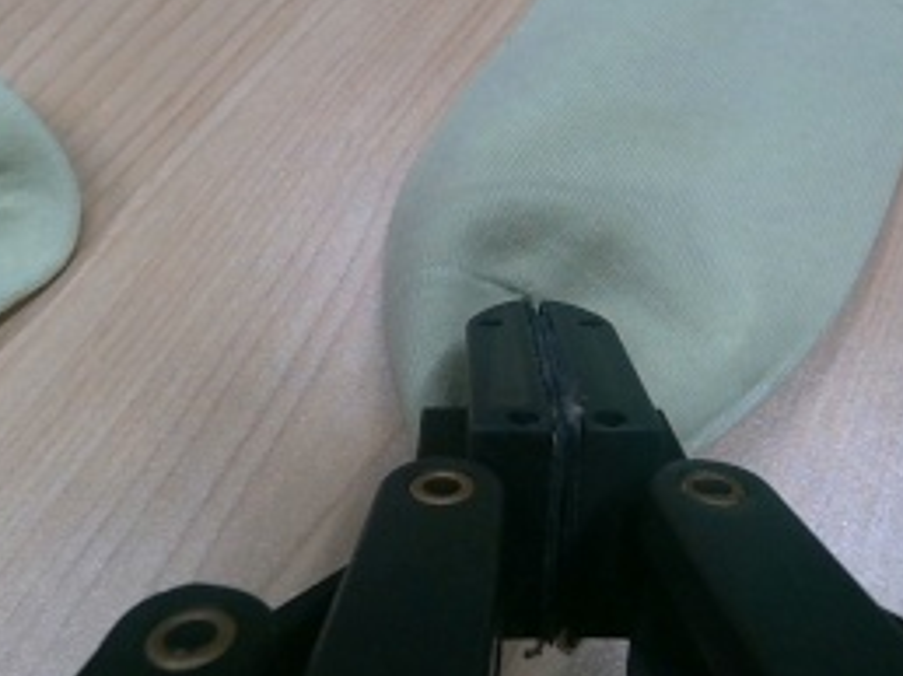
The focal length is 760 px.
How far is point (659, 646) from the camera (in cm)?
7.0
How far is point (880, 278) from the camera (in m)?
0.12
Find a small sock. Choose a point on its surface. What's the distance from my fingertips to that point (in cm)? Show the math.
Where the fingertips would meet: pixel (527, 394), depth ≈ 11.4 cm
Small sock: pixel (656, 176), depth ≈ 12.5 cm
Forward = object depth - fingertip depth = 12.5 - 11.4 = 1.1 cm
Right of the fingertips ≈ 2.2 cm
Down from the fingertips ≈ -3.5 cm
Distance = √(forward² + right² + down²) = √(1.1² + 2.2² + (-3.5)²) = 4.3 cm
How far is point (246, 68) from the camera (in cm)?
14.5
